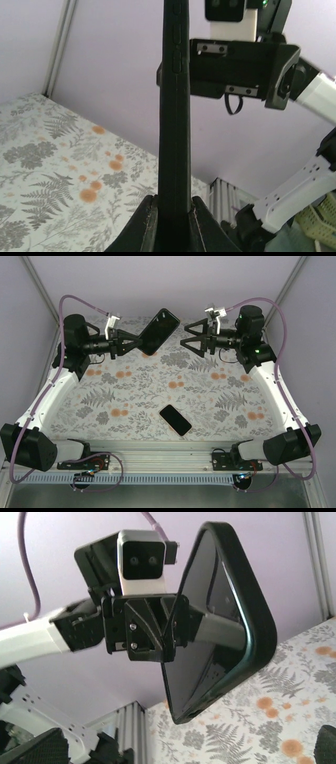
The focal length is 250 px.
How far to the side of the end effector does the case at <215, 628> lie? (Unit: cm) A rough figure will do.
1 centimetre right
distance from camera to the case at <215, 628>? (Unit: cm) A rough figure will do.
13 centimetres
